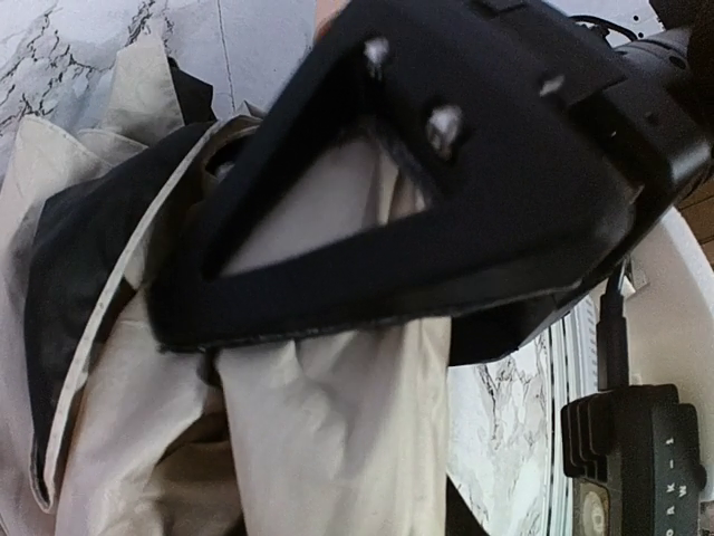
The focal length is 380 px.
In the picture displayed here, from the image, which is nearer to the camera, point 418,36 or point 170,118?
point 418,36

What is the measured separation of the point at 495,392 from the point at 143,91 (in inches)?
9.32

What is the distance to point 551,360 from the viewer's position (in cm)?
25.9

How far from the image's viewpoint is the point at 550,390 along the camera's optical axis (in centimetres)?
24.7

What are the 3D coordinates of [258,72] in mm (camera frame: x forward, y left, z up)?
(170, 54, 105)

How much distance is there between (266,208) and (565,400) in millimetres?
282

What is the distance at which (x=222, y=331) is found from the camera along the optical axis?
6.2 centimetres

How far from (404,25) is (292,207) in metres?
0.038

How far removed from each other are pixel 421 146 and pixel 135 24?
178 mm

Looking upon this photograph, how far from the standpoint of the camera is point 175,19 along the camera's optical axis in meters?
0.148

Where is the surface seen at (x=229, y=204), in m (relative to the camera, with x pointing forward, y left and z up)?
(0.067, 0.025, 0.013)

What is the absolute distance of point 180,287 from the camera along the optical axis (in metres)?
0.069

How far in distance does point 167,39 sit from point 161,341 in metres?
0.158

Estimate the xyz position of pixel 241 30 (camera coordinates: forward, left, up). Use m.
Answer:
(0.172, 0.068, 0.136)

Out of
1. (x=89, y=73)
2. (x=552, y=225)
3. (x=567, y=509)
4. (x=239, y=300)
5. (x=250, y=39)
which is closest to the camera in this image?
(x=552, y=225)

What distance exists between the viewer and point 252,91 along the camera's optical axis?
0.165 m

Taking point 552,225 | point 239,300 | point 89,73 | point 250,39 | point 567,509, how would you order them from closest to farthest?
point 552,225, point 239,300, point 89,73, point 250,39, point 567,509

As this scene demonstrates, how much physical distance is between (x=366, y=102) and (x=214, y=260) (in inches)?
1.63

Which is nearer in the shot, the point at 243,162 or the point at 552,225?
the point at 552,225

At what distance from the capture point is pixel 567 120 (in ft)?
0.138

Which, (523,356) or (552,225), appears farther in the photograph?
(523,356)

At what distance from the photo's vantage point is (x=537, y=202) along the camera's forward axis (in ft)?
0.137

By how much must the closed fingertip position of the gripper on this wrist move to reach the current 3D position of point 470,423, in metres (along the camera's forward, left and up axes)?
(0.090, -0.055, -0.025)

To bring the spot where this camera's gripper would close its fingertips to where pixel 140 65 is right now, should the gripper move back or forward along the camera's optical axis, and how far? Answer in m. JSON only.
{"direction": "forward", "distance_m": 0.036}

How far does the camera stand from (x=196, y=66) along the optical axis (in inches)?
5.85

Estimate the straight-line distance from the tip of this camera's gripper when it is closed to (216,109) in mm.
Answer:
154

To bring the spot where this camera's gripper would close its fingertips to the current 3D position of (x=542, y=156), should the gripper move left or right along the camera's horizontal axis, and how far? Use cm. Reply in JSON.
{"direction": "right", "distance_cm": 2.1}
